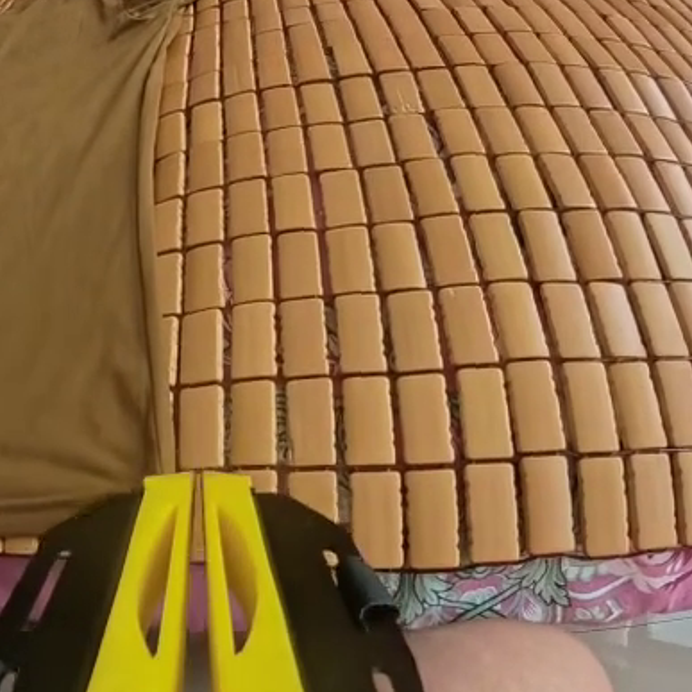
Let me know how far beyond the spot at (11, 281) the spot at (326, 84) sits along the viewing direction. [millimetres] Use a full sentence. The spot at (326, 84) is farther from the camera than the spot at (11, 281) by 46 mm.
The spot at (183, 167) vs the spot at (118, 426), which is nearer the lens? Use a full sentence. From the camera's viewpoint, the closer of the spot at (183, 167) and the spot at (118, 426) is the spot at (118, 426).
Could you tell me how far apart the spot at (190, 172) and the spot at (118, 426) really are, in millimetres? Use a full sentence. The real-world distance between the spot at (190, 172) and the spot at (118, 426) is approximately 159 mm.
